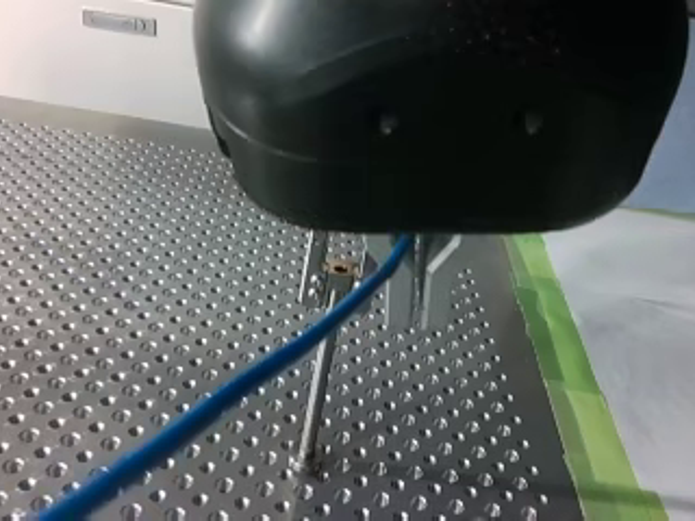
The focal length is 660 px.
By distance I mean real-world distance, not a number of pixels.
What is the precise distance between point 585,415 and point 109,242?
362mm

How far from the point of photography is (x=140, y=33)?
1103 millimetres

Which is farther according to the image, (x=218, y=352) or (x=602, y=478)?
(x=218, y=352)

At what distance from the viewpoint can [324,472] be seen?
0.348 meters

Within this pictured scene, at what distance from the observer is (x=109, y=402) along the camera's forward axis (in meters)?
0.369

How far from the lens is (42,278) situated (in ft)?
1.495

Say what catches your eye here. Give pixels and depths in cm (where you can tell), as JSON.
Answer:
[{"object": "cable", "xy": [259, 376]}, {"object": "clip", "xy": [337, 268], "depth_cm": 29.2}, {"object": "thin post", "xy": [318, 380], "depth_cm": 31.9}]

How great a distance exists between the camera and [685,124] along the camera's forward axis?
899 mm

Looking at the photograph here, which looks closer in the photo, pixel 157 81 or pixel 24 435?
pixel 24 435

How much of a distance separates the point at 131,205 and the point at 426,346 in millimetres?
277

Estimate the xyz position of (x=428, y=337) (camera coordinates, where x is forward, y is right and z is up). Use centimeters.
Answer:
(46.5, 5.8, -5.5)

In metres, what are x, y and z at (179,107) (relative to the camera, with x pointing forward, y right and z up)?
(1.161, -0.290, 0.264)

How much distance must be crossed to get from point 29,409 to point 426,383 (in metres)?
0.230

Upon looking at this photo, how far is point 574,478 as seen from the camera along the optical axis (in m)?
0.372

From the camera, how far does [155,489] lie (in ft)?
1.056

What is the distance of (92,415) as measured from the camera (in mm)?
356

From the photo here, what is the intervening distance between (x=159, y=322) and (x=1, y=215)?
0.574ft

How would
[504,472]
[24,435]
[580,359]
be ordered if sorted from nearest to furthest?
[24,435] < [504,472] < [580,359]
